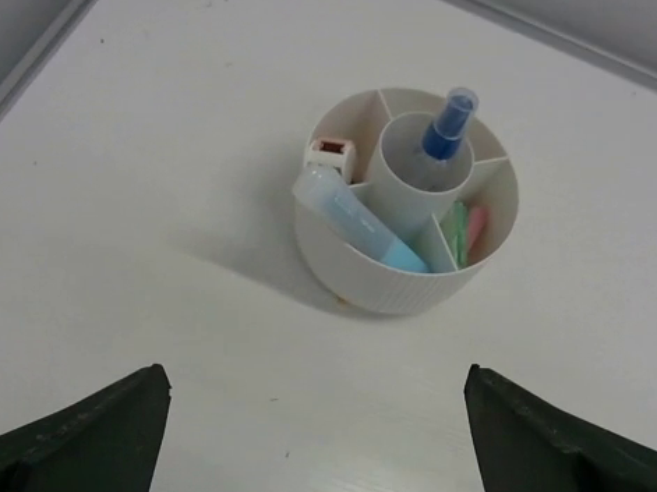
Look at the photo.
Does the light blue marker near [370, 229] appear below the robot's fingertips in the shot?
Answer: No.
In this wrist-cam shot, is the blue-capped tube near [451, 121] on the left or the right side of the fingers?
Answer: right
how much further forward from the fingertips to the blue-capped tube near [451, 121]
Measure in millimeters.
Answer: 200
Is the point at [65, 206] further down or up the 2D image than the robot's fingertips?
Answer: Up.
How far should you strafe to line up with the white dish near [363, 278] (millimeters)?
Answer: right 23
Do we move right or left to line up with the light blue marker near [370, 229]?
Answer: right
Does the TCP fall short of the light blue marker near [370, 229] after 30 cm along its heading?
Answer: No.
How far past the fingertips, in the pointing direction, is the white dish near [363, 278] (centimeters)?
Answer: 16.2
